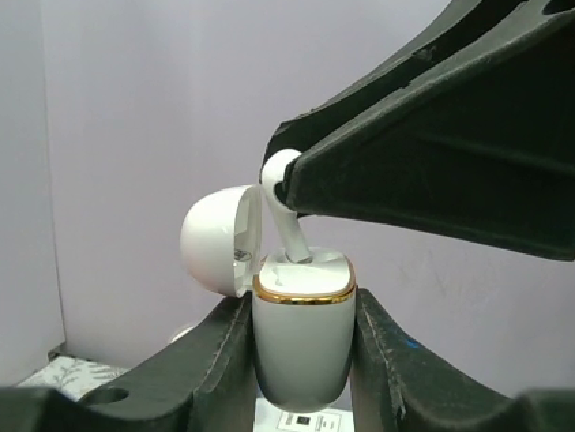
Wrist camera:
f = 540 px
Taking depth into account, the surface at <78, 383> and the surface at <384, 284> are 46 cm apart.
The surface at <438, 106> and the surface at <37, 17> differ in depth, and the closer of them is the surface at <438, 106>.
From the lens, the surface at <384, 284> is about 71 cm away.
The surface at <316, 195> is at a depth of 13 cm.
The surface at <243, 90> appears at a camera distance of 71 cm.
